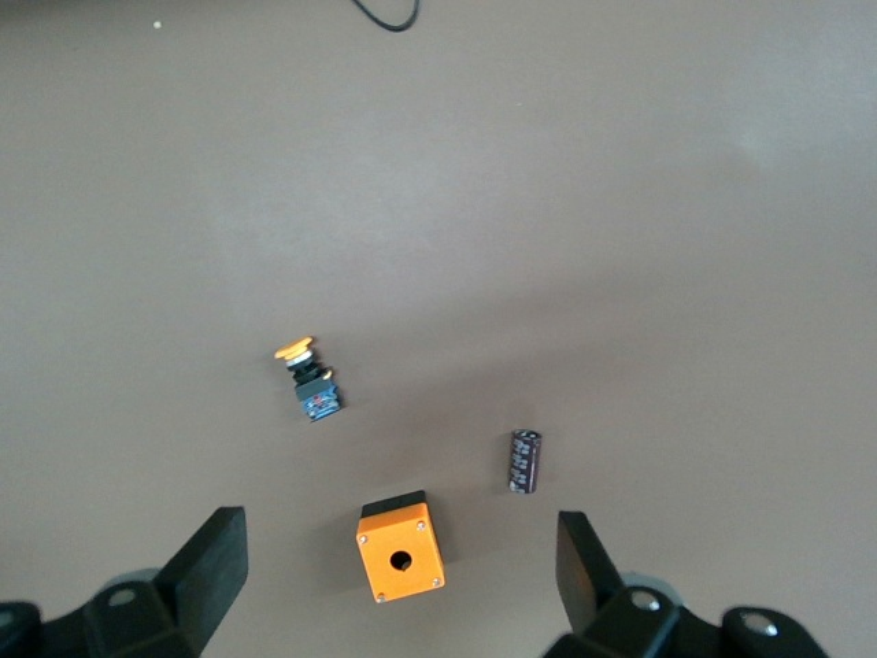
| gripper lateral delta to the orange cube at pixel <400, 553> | 2.7 cm to the left. |
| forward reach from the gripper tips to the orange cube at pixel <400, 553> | 35.0 cm. |
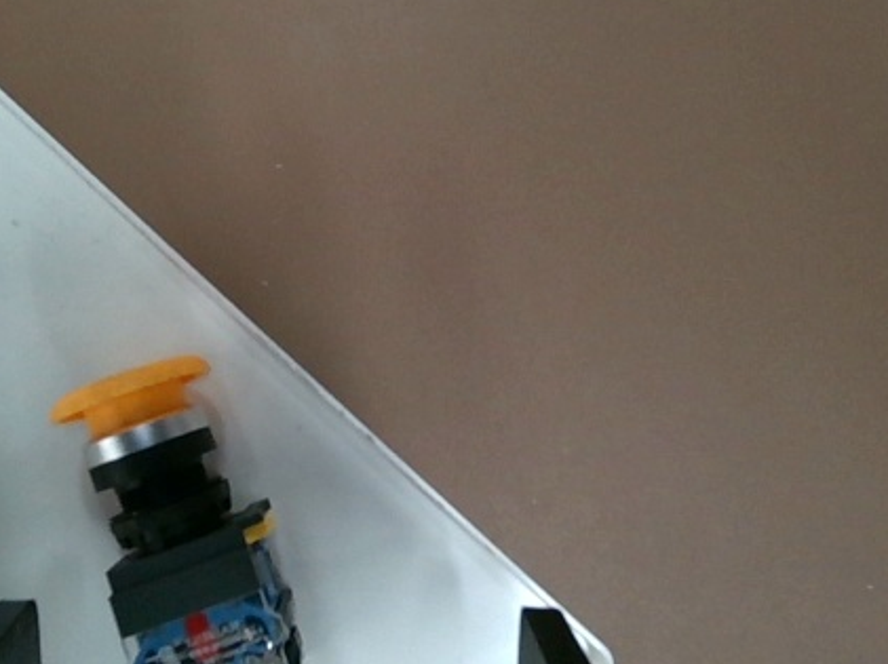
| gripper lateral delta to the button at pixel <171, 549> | 2.7 cm to the left. |
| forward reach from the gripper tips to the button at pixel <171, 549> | 2.1 cm. |
